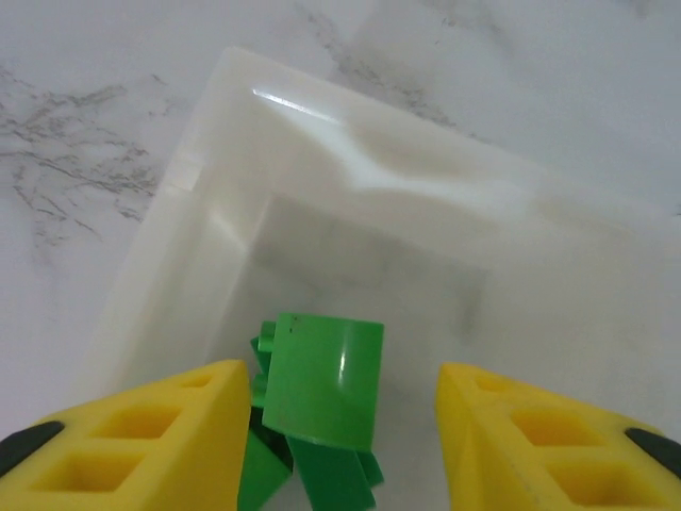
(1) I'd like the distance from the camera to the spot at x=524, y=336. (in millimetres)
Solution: 175mm
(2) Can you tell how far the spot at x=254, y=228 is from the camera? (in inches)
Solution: 6.8in
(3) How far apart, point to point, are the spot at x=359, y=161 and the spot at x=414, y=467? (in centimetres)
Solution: 12.2cm
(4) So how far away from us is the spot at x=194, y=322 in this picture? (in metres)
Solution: 0.142m
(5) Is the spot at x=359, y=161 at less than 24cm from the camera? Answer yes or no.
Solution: yes
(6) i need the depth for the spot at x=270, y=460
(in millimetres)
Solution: 129mm
